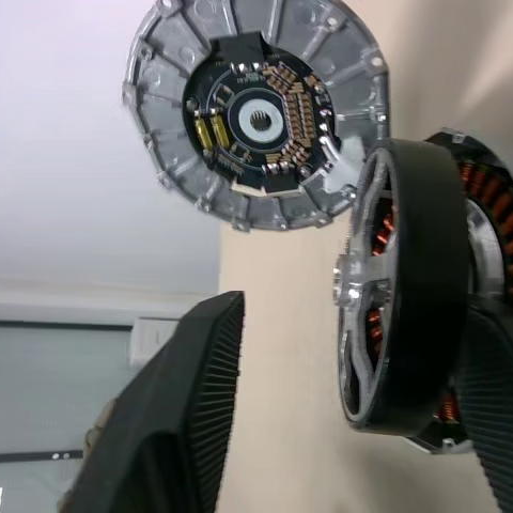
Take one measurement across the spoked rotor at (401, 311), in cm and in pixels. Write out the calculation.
Physical span ≈ 6.7 cm
Opposite edges: (401, 140), (401, 435)
Apparent span = 435 - 140 = 295 px
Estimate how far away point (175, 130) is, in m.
0.153
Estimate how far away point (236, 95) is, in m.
0.146
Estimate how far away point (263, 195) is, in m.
0.172
